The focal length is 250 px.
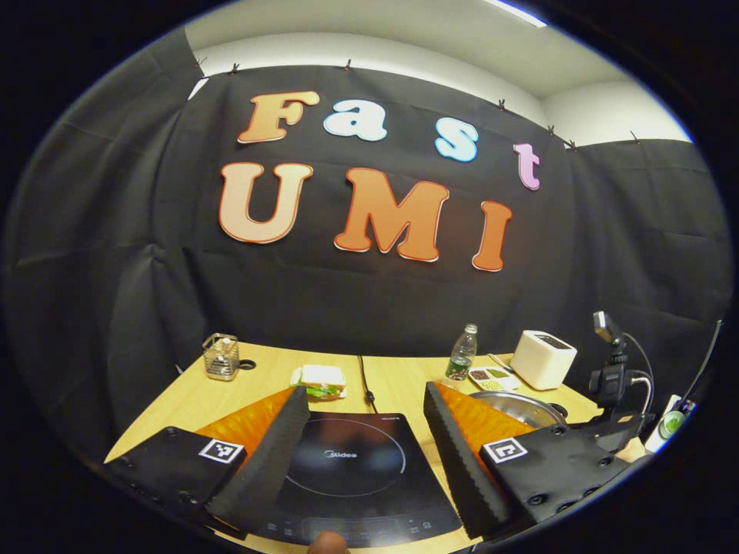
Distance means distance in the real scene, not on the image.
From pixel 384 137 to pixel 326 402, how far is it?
953 millimetres

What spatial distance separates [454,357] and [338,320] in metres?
0.410

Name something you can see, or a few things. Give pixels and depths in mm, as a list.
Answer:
- cooktop (349,462): 267 mm

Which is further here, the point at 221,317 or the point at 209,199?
the point at 221,317

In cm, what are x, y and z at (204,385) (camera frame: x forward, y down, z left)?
(42.8, 28.6, 38.5)

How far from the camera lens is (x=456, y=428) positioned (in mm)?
86

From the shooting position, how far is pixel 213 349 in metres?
0.476

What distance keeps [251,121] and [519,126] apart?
121.2cm

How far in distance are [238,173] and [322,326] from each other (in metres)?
0.676

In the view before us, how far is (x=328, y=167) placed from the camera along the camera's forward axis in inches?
29.38

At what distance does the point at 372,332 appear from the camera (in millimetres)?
840

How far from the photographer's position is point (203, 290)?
0.742 metres

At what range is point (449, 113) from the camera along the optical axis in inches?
30.87

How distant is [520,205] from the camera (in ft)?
2.877

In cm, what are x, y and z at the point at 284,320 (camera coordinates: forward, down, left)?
(79.6, 16.9, 29.1)

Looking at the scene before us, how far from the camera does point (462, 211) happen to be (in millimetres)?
836

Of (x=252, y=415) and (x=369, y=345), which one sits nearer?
(x=252, y=415)

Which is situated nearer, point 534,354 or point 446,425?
point 446,425
